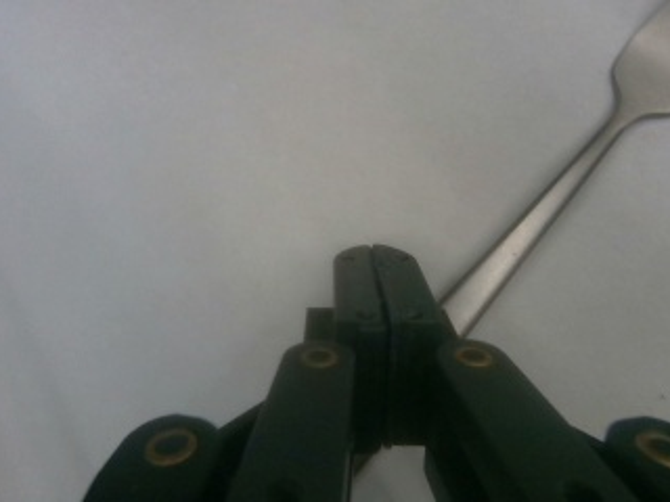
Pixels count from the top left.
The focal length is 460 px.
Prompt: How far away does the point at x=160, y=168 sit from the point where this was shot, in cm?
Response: 12.5 cm.

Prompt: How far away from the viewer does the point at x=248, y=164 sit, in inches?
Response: 4.9 in.

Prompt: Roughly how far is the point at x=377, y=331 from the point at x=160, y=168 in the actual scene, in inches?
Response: 3.3 in.

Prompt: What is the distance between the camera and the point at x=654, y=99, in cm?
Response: 12.1 cm.

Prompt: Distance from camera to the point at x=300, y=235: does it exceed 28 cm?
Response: Nope.

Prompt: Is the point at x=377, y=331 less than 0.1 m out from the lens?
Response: Yep.

